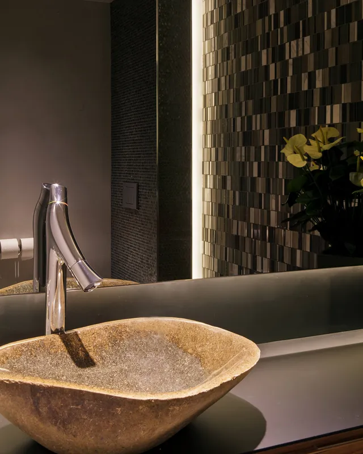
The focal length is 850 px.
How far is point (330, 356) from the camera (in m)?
1.841
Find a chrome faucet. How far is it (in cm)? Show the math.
Pixel: (57, 255)
Endpoints: (51, 185), (63, 331)
Span in the image = sqrt((63 - 51)^2 + (331 - 185)^2) = 146 px
True span: about 27.0 cm
Distance = focal length * true span / span in the image = 850 * 27.0 / 146 = 157.2 cm
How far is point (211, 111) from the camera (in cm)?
185.4
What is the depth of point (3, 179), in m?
1.679
